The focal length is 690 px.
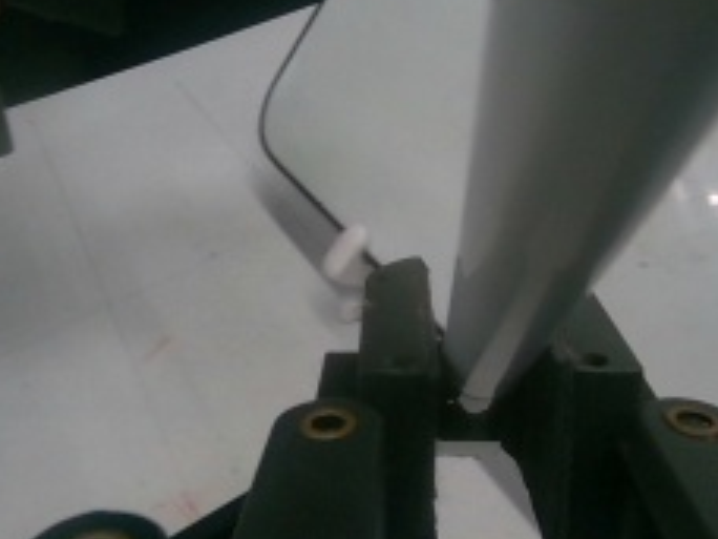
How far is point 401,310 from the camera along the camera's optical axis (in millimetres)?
92

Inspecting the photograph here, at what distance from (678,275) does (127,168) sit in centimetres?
31.9

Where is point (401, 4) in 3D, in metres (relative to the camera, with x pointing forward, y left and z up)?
(0.283, -0.018, 0.109)

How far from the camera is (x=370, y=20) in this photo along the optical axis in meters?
0.295

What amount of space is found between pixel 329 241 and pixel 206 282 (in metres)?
0.057

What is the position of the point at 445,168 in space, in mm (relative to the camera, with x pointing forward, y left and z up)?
(238, -31, 35)

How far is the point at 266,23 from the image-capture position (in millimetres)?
530

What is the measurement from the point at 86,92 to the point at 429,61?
1.018ft

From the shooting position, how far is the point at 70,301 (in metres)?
0.316

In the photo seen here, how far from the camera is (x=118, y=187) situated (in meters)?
0.385

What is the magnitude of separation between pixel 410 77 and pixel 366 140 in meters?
0.030

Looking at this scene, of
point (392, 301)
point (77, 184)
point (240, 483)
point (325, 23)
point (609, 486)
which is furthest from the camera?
point (77, 184)

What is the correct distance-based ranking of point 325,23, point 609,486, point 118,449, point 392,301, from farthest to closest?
point 325,23 > point 118,449 > point 392,301 > point 609,486

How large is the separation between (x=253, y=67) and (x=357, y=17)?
187 millimetres

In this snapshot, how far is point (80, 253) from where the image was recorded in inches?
13.51

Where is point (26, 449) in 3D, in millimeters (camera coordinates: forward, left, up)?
(256, 120, -65)

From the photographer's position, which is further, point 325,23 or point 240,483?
point 325,23

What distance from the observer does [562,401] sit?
2.97 inches

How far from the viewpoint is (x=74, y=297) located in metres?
0.319

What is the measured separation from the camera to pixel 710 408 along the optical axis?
0.233ft

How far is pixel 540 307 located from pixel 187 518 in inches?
7.45

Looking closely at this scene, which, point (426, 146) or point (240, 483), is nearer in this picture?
point (240, 483)

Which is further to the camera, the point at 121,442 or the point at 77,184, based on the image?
the point at 77,184
